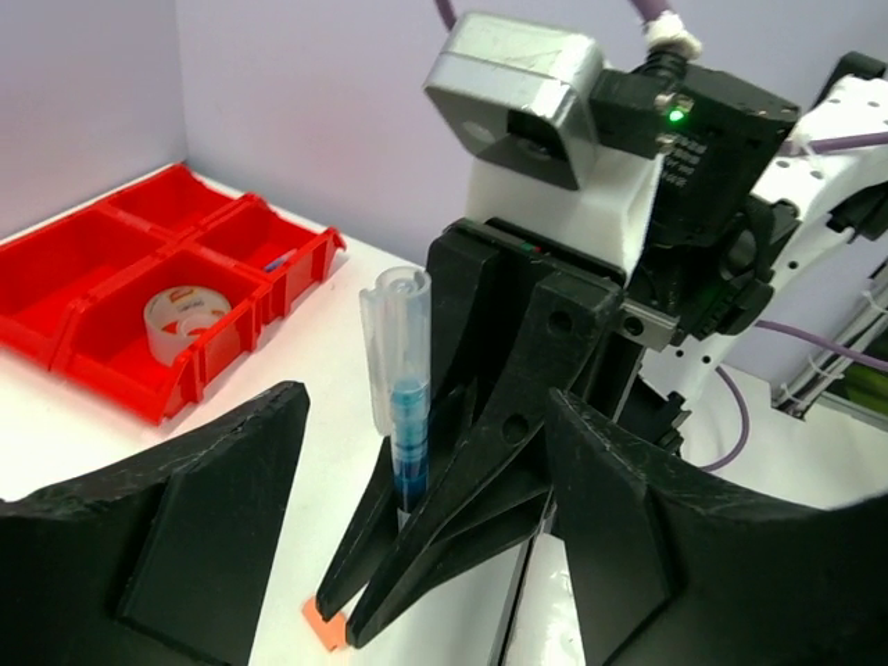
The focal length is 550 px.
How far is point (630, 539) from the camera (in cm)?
8.2
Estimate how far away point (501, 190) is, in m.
0.171
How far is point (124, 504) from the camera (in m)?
0.070
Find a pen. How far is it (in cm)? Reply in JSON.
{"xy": [396, 308], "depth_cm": 11.1}
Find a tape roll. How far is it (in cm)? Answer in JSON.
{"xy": [181, 312], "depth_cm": 59.6}
